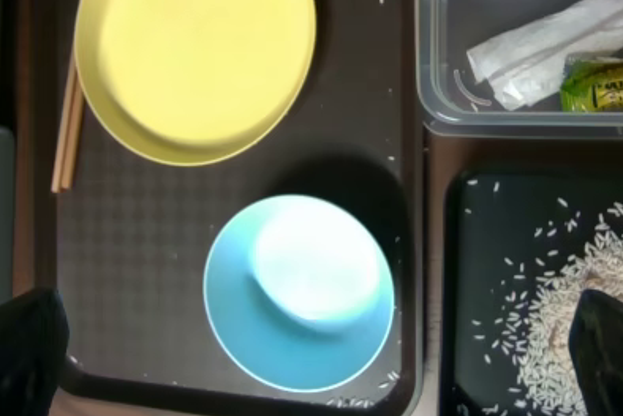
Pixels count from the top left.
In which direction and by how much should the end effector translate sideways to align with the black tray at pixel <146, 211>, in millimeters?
Left: 128 millimeters.

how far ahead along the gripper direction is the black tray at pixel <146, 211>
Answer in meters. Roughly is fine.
~0.26 meters.

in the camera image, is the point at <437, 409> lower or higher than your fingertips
Lower.

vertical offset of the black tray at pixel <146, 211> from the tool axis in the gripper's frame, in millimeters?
Down: 135 millimeters.

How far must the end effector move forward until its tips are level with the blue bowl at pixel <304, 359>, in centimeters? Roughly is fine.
~17 centimeters.

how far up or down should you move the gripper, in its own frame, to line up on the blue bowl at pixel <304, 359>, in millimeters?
Down: 193 millimeters.

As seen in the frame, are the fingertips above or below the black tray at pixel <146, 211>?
Below.

